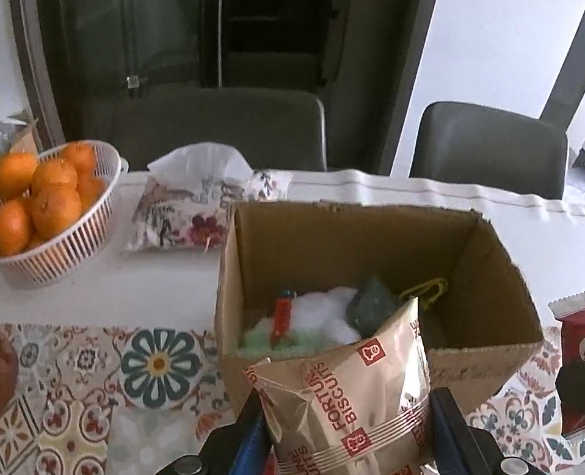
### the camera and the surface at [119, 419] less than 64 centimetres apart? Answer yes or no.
Yes.

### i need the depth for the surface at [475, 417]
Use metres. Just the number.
0.327

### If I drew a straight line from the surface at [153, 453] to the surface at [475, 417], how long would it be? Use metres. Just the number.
0.335

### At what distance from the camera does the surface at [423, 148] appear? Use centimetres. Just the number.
63.8

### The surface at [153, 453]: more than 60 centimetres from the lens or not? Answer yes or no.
No.

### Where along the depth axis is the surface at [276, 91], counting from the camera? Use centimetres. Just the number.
58.7

